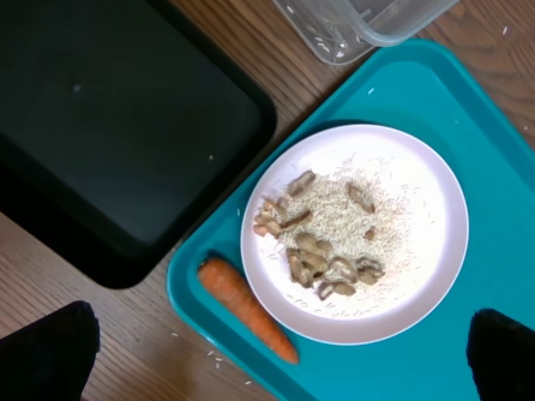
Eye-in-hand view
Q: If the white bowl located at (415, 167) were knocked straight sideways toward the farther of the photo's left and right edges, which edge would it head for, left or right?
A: left
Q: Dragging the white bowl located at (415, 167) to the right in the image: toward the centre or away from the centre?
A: away from the centre
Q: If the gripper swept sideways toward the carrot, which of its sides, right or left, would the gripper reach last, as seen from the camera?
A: left
